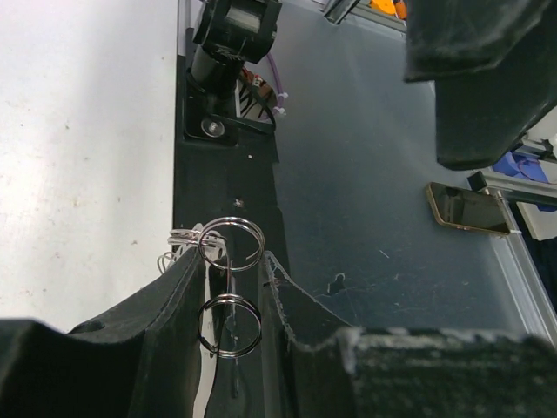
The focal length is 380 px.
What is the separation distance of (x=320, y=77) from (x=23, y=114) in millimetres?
442

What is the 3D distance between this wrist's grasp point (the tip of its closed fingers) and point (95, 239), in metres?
0.258

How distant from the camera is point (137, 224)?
0.377 metres

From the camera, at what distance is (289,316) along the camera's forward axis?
0.267 feet

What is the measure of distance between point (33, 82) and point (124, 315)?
1.423 ft

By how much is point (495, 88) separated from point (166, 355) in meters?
0.099

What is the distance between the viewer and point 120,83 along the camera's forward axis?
451 mm

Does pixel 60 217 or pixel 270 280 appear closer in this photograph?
pixel 270 280

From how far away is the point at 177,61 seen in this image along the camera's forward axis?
0.509 metres

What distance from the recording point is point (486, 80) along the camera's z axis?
98 millimetres

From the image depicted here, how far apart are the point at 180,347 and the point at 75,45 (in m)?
0.486

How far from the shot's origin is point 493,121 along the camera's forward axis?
0.097m

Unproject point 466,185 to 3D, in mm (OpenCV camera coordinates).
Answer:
(318, -39, 668)

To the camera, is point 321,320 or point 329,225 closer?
point 321,320

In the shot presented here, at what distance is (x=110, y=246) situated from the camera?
35.4 cm

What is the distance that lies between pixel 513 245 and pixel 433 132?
230 mm

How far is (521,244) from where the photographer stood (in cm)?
65.2

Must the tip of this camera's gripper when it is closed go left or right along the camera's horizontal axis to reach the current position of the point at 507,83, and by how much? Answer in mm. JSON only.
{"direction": "right", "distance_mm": 74}

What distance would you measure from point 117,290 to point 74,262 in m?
0.047

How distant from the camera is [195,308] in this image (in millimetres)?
113

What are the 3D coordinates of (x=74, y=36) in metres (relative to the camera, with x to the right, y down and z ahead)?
(-0.258, -0.218, 0.454)

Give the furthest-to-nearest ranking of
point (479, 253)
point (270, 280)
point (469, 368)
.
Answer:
point (479, 253)
point (270, 280)
point (469, 368)

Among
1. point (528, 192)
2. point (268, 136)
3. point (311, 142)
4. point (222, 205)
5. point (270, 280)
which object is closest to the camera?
point (270, 280)

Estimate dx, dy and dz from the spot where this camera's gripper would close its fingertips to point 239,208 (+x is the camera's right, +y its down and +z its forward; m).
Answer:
(-0.027, -0.019, 0.289)

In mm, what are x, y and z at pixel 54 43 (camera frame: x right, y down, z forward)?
(-273, -203, 435)

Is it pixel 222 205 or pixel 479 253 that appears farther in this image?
pixel 479 253

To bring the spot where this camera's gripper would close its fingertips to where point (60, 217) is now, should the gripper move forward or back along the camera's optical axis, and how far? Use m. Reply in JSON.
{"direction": "forward", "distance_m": 0.197}
